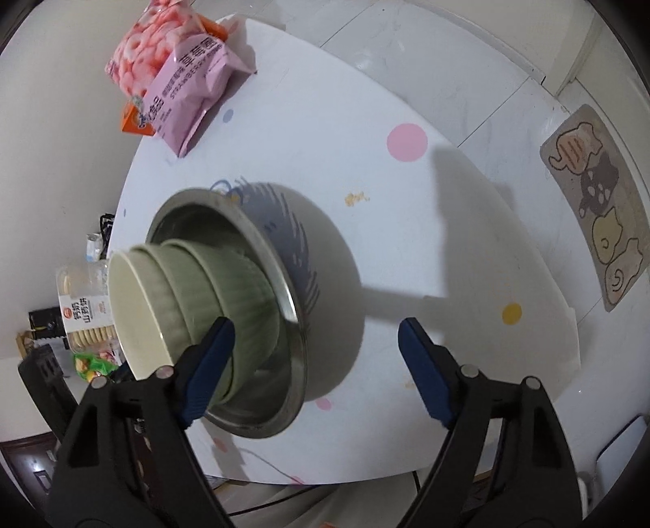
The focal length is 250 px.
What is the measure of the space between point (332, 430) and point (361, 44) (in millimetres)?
1253

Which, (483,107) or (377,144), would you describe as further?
(483,107)

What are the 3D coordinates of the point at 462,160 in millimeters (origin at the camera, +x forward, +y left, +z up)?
(115, -83, 53)

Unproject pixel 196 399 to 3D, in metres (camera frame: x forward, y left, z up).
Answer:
(0.070, 0.041, -0.050)

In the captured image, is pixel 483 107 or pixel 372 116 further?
pixel 483 107

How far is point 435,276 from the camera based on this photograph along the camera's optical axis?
129 mm

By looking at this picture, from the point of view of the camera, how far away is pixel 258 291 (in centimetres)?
15.5

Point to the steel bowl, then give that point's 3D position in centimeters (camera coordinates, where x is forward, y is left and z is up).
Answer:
(292, 362), at (11.5, 1.1, -5.3)

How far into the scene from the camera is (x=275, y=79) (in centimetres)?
17.1

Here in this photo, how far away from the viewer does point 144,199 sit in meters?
0.299

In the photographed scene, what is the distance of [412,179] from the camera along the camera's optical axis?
131mm

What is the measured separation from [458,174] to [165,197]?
0.987ft

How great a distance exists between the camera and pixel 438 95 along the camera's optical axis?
0.687 m

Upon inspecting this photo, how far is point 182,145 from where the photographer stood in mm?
223

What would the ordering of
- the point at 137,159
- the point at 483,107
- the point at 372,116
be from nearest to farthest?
the point at 372,116
the point at 137,159
the point at 483,107

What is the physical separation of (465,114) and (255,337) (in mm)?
932

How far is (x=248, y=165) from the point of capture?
190 mm

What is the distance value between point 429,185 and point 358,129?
5.7cm
